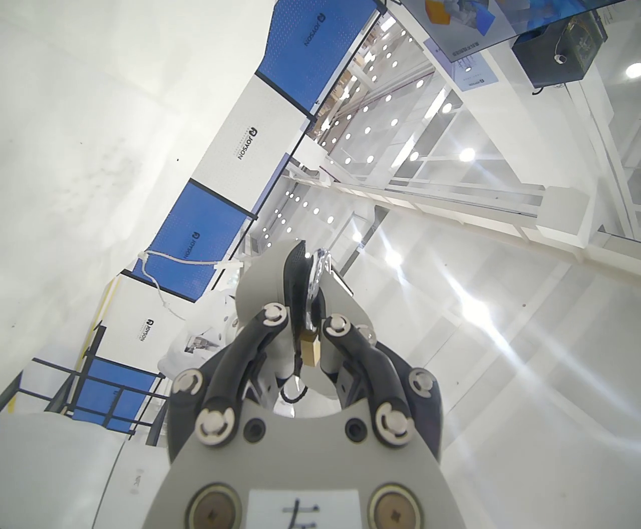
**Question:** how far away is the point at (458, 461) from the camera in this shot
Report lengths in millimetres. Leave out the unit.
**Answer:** 3612

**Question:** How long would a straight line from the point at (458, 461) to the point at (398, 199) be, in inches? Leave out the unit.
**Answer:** 183.9

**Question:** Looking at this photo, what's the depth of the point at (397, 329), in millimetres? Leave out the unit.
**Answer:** 4807

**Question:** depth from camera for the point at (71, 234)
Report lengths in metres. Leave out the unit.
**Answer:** 0.204

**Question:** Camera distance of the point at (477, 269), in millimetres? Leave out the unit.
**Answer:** 4073

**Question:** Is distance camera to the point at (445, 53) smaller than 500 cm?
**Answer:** yes

